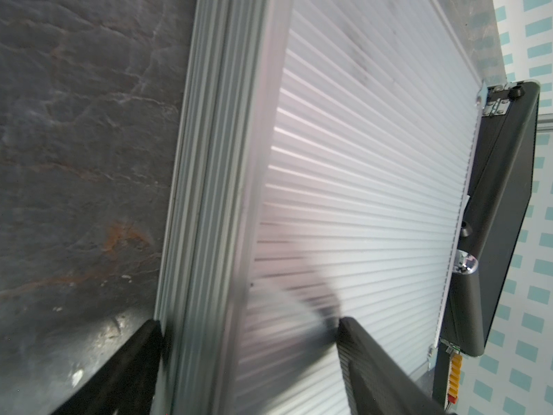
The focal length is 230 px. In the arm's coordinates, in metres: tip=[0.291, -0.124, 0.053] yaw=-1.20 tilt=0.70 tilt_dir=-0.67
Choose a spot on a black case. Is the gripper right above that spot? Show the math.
Black case: at (502, 173)
Where the gripper would land: (205, 290)
Offset right in the image ≈ 0.314 m
Offset up in the image ≈ 0.054 m
Image right, in the arm's axes = (cos(yaw), sin(yaw)) = (cos(-1.20), sin(-1.20)) = (0.362, -0.932)
Image up, in the arm's axes = (-sin(yaw), cos(yaw)) = (0.932, 0.362)
Move = offset right × image right + offset up × image up = 0.314 × (0.362, -0.932) + 0.054 × (0.932, 0.362) = (0.164, -0.273) m
New position = tip + move = (0.291, -0.124) + (0.164, -0.273) = (0.455, -0.397) m
Distance to move = √(0.164² + (-0.273)²) = 0.318 m
Lined up (within 0.02 m)? 0.318 ≥ 0.02, so no
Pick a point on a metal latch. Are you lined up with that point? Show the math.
Metal latch: at (497, 107)
Where the gripper would land: (205, 290)
Offset right in the image ≈ 0.397 m
Offset up in the image ≈ 0.133 m
Image right, in the arm's axes = (cos(yaw), sin(yaw)) = (cos(-1.20), sin(-1.20)) = (0.362, -0.932)
Image up, in the arm's axes = (-sin(yaw), cos(yaw)) = (0.932, 0.362)
Move = offset right × image right + offset up × image up = 0.397 × (0.362, -0.932) + 0.133 × (0.932, 0.362) = (0.268, -0.322) m
New position = tip + move = (0.291, -0.124) + (0.268, -0.322) = (0.559, -0.446) m
Distance to move = √(0.268² + (-0.322)²) = 0.419 m
Lined up (within 0.02 m)? 0.419 ≥ 0.02, so no
